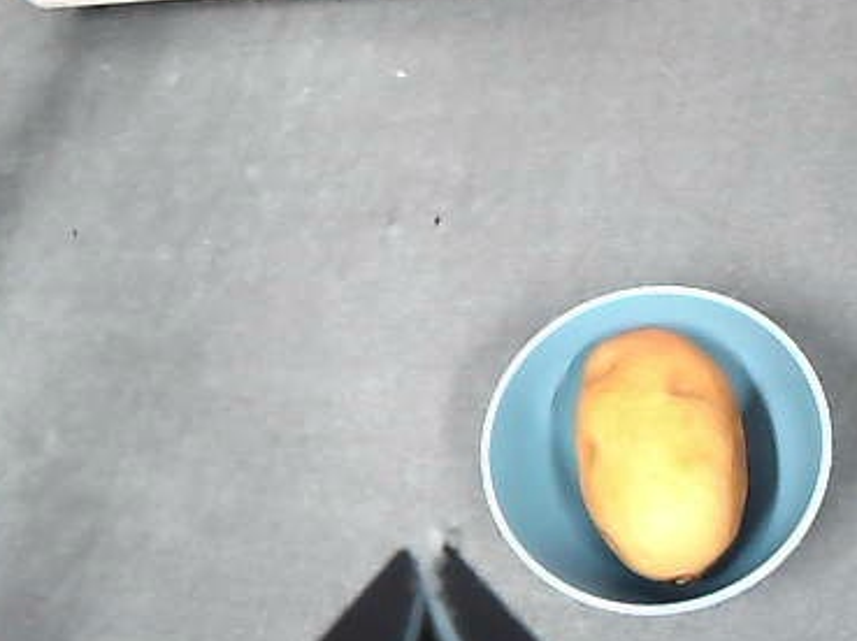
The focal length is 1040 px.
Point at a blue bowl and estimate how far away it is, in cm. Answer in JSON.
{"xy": [533, 484], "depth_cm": 39.9}
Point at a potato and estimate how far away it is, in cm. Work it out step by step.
Position in the image: (660, 437)
Opposite edges: (661, 330), (661, 579)
Size in pixels = 579 - 330 = 249 px
Actual size ≈ 8.9 cm
Depth = focal length · actual size / size in pixels = 1040 · 8.9 / 249 = 37.2 cm
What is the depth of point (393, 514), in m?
0.450
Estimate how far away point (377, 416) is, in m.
0.471
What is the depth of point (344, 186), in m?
0.528
